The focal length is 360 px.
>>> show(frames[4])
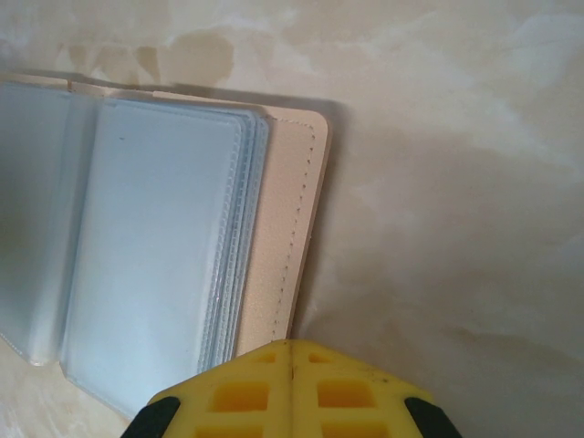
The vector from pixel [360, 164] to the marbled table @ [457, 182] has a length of two centimetres.
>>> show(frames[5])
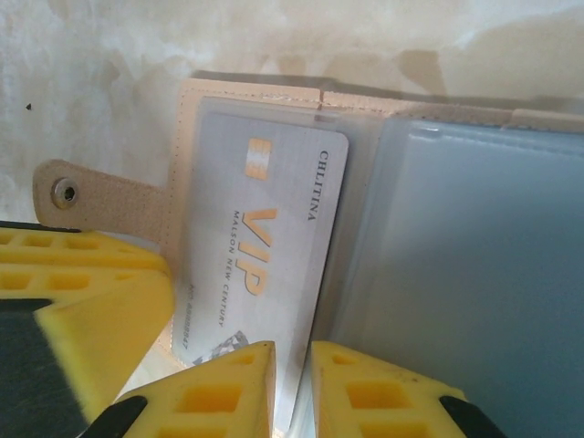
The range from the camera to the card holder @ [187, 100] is thirteen centimetres.
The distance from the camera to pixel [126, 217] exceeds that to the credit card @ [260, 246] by five centimetres.
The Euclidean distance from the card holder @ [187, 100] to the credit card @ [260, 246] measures six centimetres.
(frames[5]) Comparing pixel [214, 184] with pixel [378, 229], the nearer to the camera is pixel [378, 229].
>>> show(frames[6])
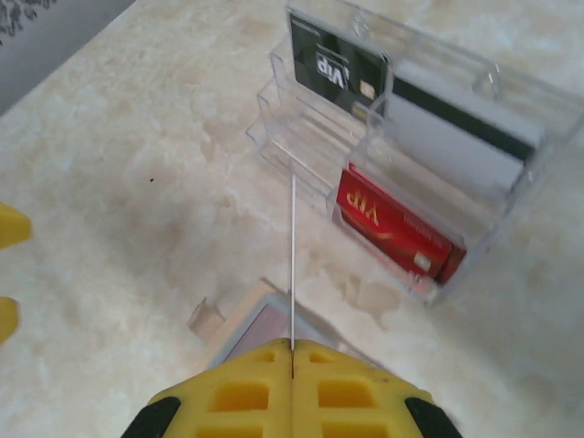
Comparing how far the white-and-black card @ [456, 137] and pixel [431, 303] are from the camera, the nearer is the white-and-black card @ [456, 137].
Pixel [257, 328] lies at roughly twenty-five centimetres from the camera.
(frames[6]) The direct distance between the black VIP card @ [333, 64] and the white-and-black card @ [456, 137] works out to ten centimetres.
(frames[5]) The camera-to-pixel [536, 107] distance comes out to seven centimetres.
